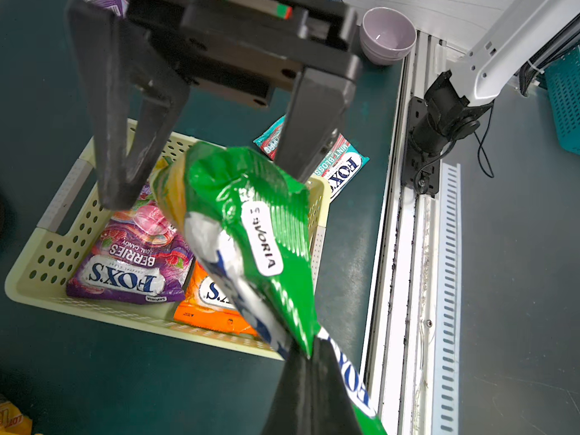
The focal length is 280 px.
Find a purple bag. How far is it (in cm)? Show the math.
Position in the image: (127, 258)
Opposite edges: (100, 235), (186, 293)
Apparent size = sqrt((186 - 100)**2 + (293 - 235)**2) = 104 px
Physical size ~ 12.0 cm
Distance from the camera = focal length * physical size / apparent size = 280 * 12.0 / 104 = 32.3 cm
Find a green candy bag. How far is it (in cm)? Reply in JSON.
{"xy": [255, 222], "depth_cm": 8.9}
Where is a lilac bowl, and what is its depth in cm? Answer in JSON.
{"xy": [386, 34], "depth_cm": 58.6}
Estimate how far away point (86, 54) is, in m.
0.100
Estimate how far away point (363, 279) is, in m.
0.422
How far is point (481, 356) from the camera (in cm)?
41.5
